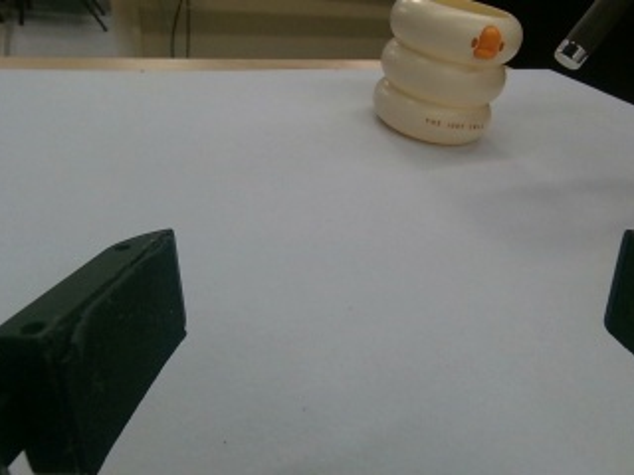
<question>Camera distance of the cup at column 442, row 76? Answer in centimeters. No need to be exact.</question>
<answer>Around 31 cm.</answer>
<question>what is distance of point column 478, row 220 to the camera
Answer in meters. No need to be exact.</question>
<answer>Looks like 0.27 m.</answer>
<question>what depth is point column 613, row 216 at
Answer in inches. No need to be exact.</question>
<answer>Its depth is about 12 in.</answer>
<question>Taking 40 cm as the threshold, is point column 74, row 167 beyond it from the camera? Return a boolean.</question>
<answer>False</answer>
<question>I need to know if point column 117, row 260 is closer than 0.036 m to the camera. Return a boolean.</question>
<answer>False</answer>
